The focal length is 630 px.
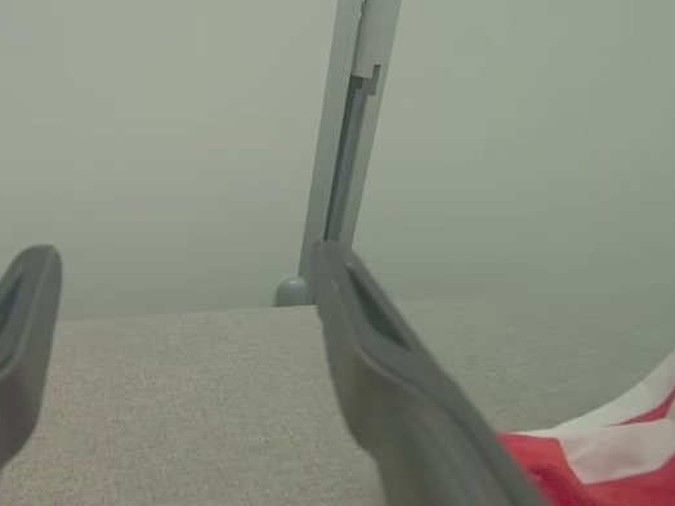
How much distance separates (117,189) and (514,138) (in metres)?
0.497

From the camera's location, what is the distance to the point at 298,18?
0.657 meters

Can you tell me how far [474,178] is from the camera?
0.851 m

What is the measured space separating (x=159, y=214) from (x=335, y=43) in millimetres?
269

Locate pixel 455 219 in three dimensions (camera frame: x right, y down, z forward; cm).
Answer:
(14.7, -4.4, 87.0)

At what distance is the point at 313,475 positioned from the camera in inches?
12.25

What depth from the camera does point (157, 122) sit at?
635 millimetres

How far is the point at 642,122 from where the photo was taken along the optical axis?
91.8 centimetres

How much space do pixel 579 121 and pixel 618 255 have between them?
24.3 centimetres

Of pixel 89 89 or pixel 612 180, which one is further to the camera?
pixel 612 180

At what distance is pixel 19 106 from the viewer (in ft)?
1.849

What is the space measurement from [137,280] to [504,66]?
49.9 cm

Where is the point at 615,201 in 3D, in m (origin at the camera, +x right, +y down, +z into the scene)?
(0.374, -0.073, 0.965)

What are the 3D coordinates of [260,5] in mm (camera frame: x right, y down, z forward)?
(-77, -252, 632)

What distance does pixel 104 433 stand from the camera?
31.0 cm

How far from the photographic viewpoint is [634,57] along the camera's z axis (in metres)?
0.864

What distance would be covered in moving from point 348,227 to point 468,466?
74.1cm

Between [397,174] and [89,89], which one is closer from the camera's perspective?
[89,89]

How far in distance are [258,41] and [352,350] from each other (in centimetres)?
61.4

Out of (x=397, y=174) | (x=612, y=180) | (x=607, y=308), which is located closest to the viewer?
(x=607, y=308)

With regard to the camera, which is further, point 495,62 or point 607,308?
point 495,62

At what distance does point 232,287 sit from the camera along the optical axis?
76.6cm

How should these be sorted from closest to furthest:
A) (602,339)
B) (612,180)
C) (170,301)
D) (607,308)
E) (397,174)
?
(602,339) < (607,308) < (170,301) < (397,174) < (612,180)
